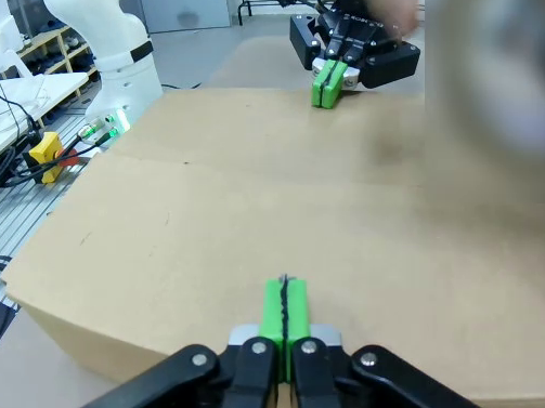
**Question:** How much more distant from the viewpoint is pixel (120,93) than pixel (228,222), in metres?
**Answer:** roughly 0.465 m

**Question:** Pixel (418,402) is how far from the camera, in metres?
**Answer:** roughly 0.082 m

**Question:** How far does pixel (300,254) lie from the point of view of this shot, in metres?
**Answer:** roughly 0.193 m

**Question:** Tell me whether pixel (246,288) is closer to the camera than pixel (49,42).
**Answer:** yes

**Question:** Is pixel (46,101) nearer than 0.5 m to the camera or not?
**Answer:** no

**Question:** How far apart are pixel (120,93) and pixel (246,288) in real space, point to point, in metres?
**Answer:** roughly 0.621 m

**Question:** How far is it from pixel (228,222) over to pixel (300,254), in metres?
**Answer:** roughly 0.047 m

**Question:** Find the real distance, not the image one, between pixel (49,42) and pixel (418,402). I need it in metres.
**Answer:** roughly 3.358 m

